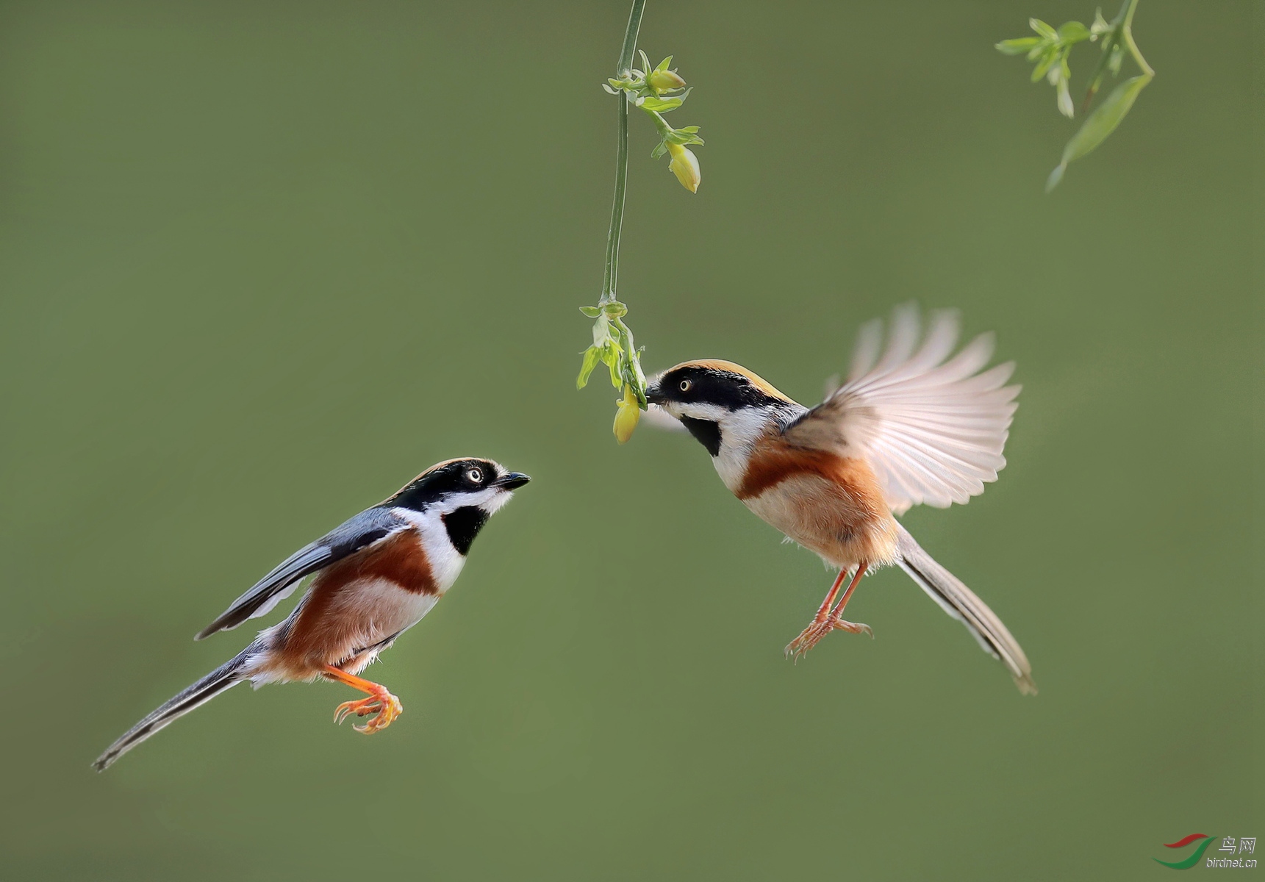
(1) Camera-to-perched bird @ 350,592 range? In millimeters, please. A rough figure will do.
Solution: 309
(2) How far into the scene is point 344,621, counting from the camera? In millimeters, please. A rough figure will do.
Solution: 308
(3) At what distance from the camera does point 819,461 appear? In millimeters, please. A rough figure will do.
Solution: 300
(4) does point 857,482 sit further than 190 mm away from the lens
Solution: yes
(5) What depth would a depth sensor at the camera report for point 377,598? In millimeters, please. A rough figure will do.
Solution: 311
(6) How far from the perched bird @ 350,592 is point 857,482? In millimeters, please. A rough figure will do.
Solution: 103
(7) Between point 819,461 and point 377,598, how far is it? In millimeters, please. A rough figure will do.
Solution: 92
